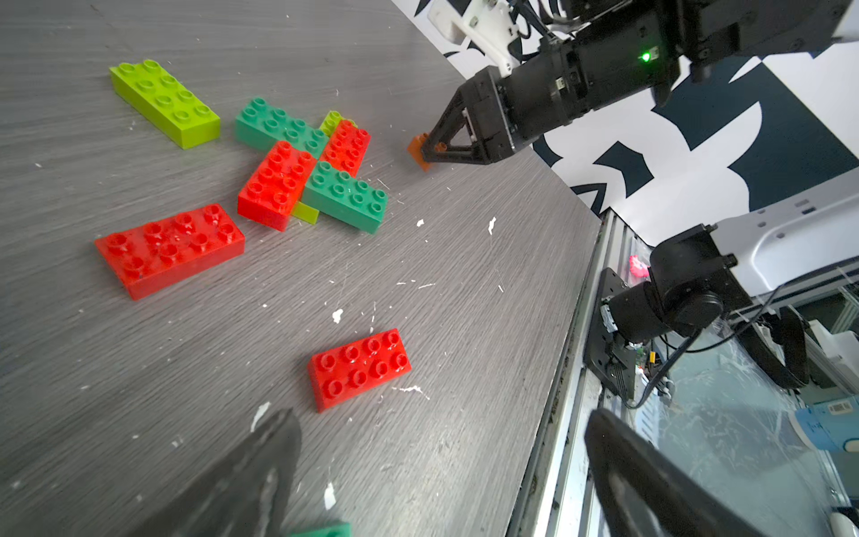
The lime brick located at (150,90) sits 22.2 centimetres from the camera.
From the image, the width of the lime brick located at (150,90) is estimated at 3.6 centimetres.
